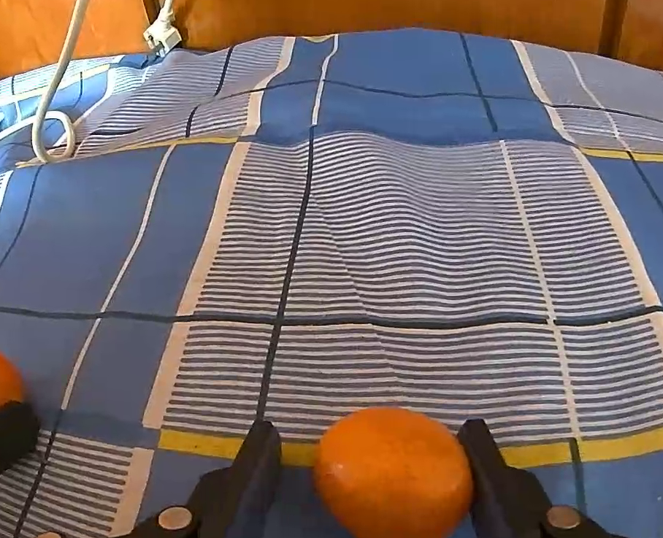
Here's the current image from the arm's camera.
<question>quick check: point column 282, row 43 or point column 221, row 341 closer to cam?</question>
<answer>point column 221, row 341</answer>
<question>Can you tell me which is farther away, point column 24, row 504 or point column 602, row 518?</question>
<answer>point column 24, row 504</answer>
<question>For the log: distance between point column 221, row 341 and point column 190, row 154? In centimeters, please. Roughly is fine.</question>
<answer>12</answer>
